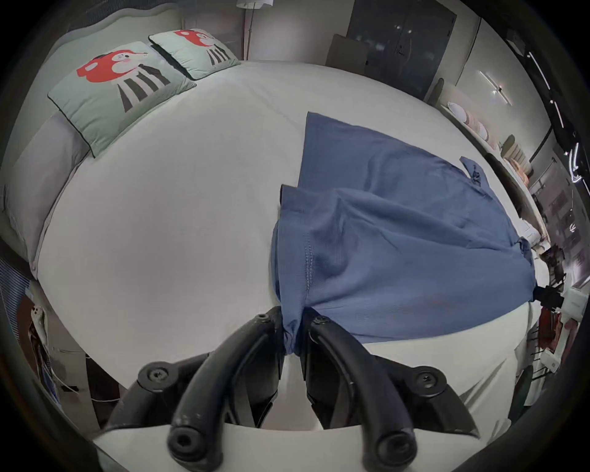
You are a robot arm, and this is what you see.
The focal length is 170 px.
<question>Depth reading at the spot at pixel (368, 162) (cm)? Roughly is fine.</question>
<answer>23</answer>
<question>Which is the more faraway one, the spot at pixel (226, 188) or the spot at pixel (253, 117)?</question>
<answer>spot at pixel (253, 117)</answer>
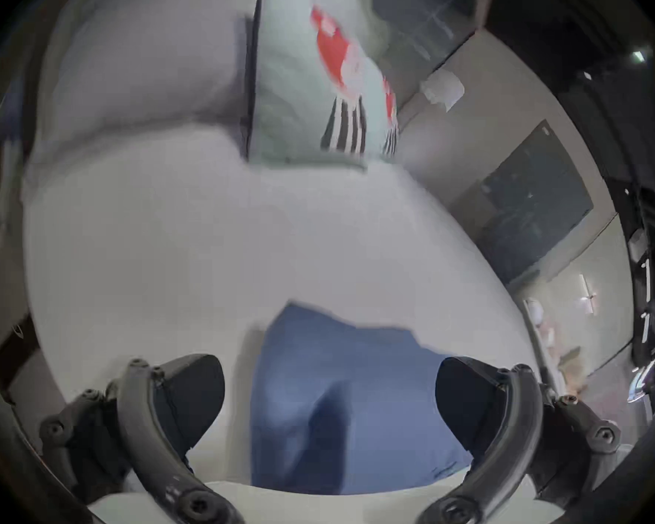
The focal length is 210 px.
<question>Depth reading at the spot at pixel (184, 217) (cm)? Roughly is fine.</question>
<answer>19</answer>
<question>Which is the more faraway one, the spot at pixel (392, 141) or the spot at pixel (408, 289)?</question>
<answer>spot at pixel (392, 141)</answer>
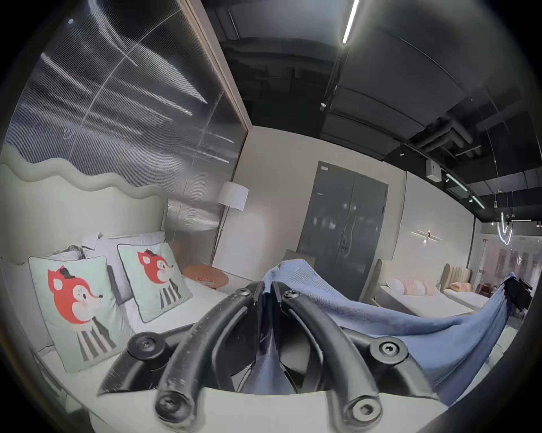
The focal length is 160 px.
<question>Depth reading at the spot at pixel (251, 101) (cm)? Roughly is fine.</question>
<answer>288</answer>
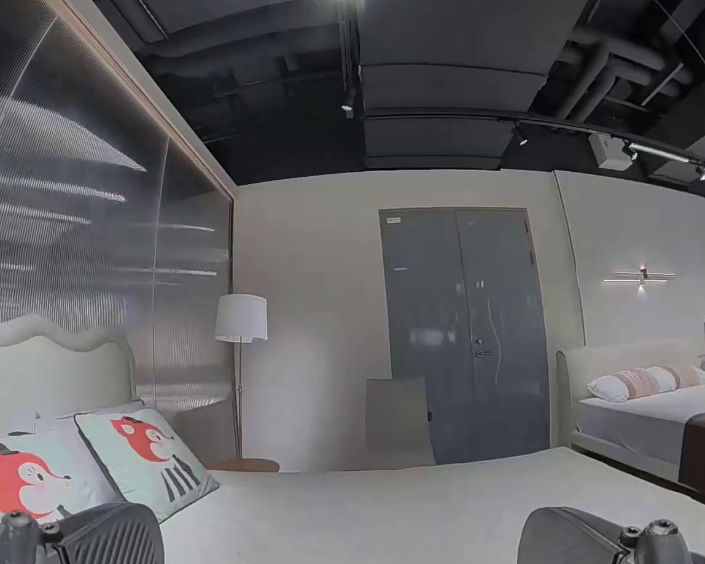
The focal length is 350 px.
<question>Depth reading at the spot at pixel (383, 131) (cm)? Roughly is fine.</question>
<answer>278</answer>
